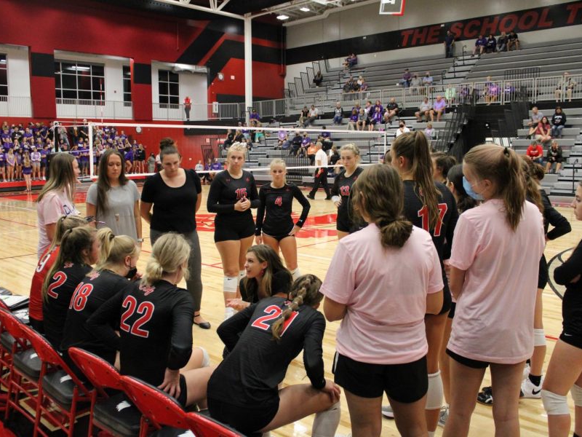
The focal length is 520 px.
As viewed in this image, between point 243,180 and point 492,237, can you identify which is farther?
point 243,180

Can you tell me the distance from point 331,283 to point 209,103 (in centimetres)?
3019

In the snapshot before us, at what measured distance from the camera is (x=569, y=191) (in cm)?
1587

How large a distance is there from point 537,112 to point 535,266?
18.6 meters

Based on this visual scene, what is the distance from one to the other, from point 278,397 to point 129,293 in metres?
0.96

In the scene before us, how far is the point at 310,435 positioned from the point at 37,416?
5.43 ft

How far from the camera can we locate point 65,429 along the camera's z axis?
2.85 m

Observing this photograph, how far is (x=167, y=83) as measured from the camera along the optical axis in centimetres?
3023

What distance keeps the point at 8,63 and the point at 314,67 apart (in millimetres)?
17218

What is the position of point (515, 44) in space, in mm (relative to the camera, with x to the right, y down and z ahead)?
(10574, -8178, 24606)

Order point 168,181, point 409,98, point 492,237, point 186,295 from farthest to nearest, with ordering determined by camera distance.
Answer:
point 409,98 → point 168,181 → point 186,295 → point 492,237

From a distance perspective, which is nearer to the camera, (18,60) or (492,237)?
(492,237)

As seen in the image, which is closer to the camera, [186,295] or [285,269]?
[186,295]

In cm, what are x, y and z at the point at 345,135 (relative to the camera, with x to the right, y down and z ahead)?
(246, -374, 2332)

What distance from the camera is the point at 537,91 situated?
821 inches

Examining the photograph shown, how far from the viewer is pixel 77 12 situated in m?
25.0

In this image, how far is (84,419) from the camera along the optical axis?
3426 millimetres

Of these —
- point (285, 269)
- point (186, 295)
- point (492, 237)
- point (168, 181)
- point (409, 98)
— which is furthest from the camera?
point (409, 98)

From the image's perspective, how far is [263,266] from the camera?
3.26 m

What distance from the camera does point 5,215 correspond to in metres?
13.7

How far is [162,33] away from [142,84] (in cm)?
309

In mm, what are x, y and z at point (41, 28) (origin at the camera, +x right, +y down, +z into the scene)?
(-11571, -8806, 23854)

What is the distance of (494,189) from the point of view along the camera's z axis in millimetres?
2306
